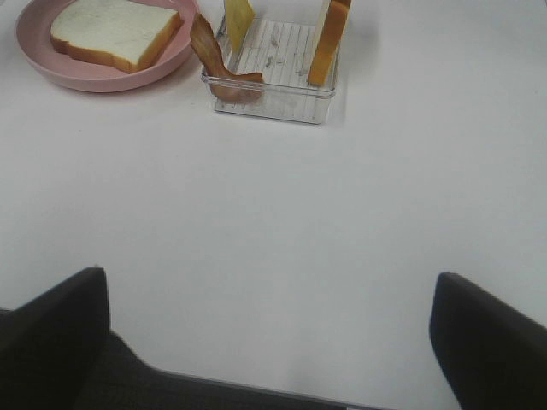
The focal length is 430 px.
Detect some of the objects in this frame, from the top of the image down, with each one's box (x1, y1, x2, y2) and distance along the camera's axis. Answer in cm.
1. bread slice: [50, 0, 182, 73]; 47.8 cm
2. pink plate: [15, 0, 198, 92]; 49.9 cm
3. clear plastic container: [202, 0, 339, 124]; 52.2 cm
4. bread slice: [308, 0, 351, 86]; 41.7 cm
5. yellow cheese slice: [225, 0, 255, 53]; 50.3 cm

